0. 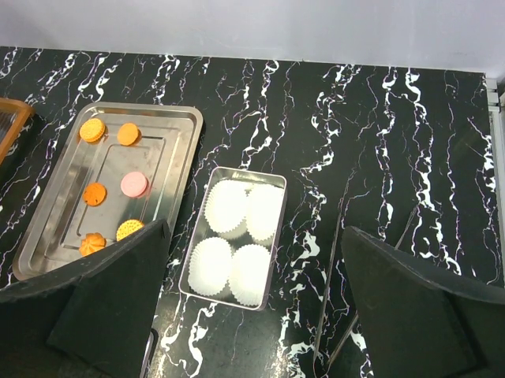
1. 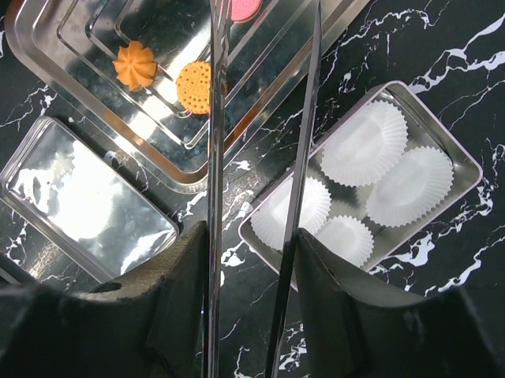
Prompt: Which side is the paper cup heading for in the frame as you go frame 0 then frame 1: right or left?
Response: right

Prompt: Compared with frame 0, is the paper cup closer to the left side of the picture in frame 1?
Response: no

